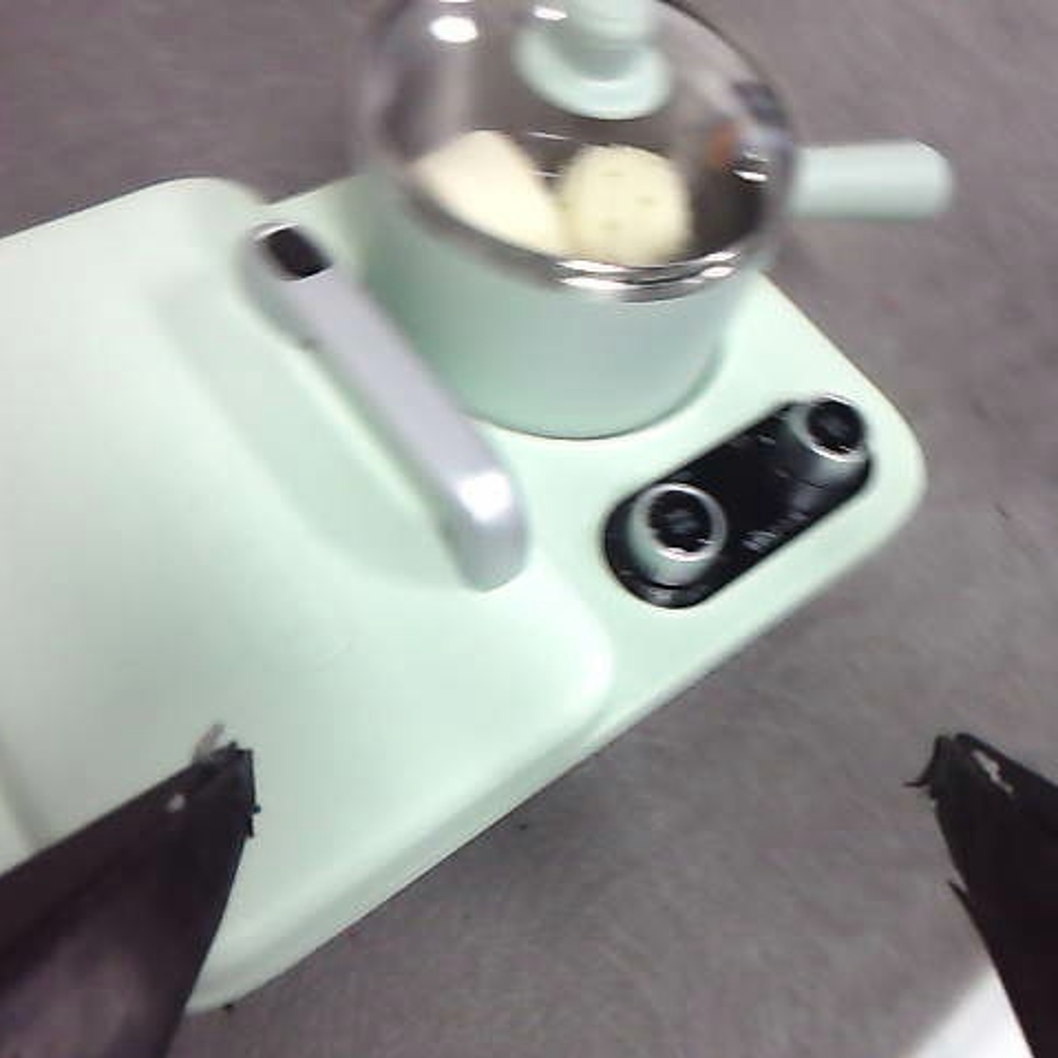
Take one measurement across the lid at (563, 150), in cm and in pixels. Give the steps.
True span ≈ 14.4 cm
Edge pixels: (372, 150), (791, 150)
Span in pixels = 791 - 372 = 419 px
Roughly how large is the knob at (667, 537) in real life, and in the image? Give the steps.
True span ≈ 3.8 cm
Edge pixels: (637, 568), (710, 495)
Span in pixels = √((710 - 637)² + (568 - 495)²) = 103 px
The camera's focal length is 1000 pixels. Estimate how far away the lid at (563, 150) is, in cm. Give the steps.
Distance = focal length × true span / span in pixels = 1000 × 14.4 / 419 = 34.4 cm
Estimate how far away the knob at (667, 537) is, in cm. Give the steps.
Distance = focal length × true span / span in pixels = 1000 × 3.8 / 103 = 36.9 cm
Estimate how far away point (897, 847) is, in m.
0.398
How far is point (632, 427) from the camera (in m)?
0.394
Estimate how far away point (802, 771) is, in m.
0.406
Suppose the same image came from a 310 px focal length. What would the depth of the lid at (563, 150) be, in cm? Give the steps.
Distance = focal length × true span / span in pixels = 310 × 14.4 / 419 = 10.7 cm
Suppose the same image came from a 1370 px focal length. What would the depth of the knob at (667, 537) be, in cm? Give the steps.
Distance = focal length × true span / span in pixels = 1370 × 3.8 / 103 = 50.5 cm
